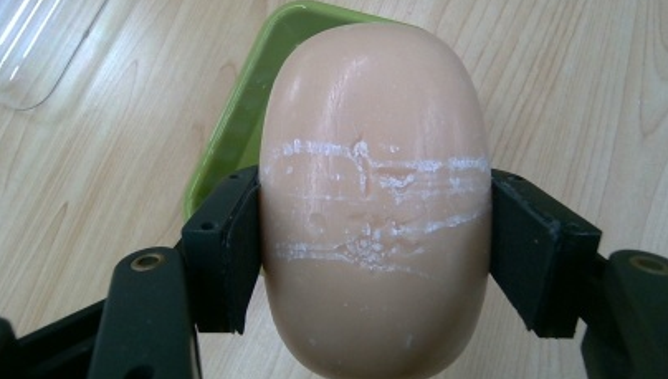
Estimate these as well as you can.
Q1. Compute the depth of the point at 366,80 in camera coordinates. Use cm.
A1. 8

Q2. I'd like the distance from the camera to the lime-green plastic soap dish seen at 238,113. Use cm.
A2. 17

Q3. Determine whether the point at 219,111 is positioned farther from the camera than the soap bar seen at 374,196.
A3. yes

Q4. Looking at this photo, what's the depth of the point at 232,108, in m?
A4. 0.17

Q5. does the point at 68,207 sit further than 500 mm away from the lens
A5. no

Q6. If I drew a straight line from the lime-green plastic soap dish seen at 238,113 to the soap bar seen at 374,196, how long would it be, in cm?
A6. 12

